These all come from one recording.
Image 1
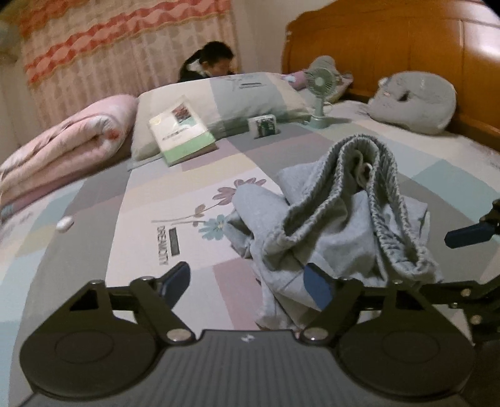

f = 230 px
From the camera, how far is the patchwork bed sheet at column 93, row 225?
46.2 cm
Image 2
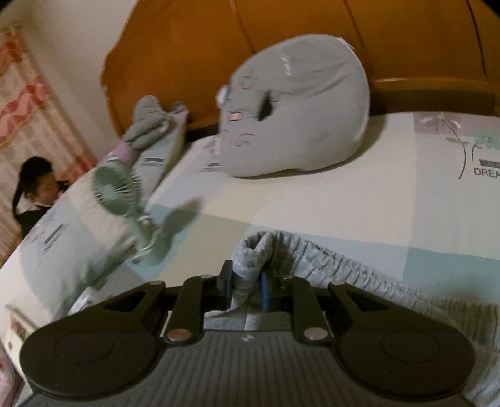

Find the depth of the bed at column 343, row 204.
30.2 cm
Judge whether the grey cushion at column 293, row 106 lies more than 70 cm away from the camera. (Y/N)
N
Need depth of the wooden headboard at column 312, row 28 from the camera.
35.9 cm
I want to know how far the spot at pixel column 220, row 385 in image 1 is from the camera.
4.0 cm
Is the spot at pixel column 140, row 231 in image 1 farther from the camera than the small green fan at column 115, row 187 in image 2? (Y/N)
Y
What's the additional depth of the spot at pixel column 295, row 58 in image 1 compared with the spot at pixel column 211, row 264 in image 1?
107.7 cm
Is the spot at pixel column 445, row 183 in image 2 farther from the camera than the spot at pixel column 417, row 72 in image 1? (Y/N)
N
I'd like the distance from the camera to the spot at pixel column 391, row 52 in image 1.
69.6 cm
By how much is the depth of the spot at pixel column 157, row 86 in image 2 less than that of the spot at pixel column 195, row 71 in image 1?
41.1 cm
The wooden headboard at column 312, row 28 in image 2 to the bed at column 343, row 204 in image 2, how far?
37.2 cm
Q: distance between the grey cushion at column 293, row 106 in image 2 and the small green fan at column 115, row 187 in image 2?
34.2 cm
